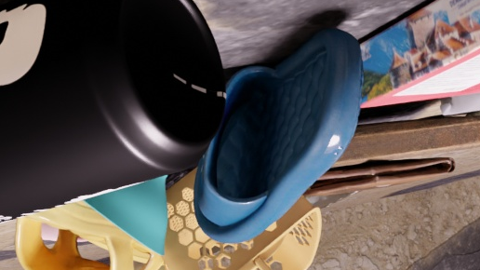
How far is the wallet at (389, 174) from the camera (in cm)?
77.8
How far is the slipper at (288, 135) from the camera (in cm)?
51.5
